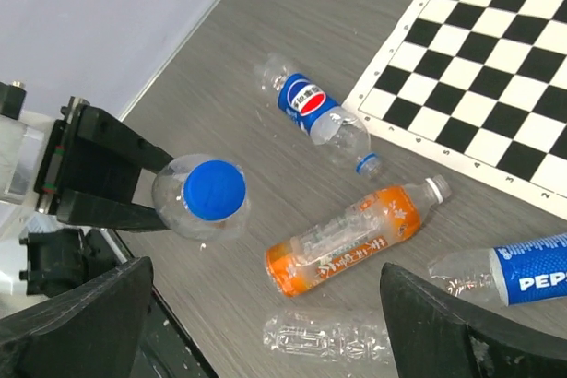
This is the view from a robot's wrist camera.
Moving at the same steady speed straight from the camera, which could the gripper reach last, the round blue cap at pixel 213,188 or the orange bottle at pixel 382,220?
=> The orange bottle.
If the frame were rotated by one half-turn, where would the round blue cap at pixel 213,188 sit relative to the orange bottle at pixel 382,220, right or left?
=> Right.
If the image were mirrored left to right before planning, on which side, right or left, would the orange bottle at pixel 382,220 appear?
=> Left.
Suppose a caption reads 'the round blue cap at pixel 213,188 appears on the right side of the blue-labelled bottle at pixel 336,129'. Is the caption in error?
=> Yes.
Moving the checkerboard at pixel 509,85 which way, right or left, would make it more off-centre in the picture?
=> Right.
